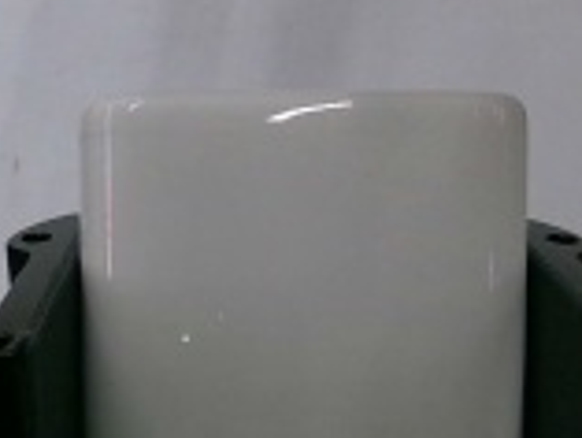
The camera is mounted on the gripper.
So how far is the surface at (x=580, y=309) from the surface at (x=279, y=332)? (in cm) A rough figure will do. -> It comes to 3 cm.
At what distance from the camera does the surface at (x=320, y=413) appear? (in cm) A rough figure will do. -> Roughly 7 cm from the viewpoint.
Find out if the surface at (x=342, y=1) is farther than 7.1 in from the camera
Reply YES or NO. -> YES.
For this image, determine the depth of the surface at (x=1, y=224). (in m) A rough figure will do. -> I'd estimate 0.30 m.
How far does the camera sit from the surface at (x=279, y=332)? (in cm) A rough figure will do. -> 7 cm.
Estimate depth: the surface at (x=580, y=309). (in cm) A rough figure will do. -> Estimated at 7 cm.
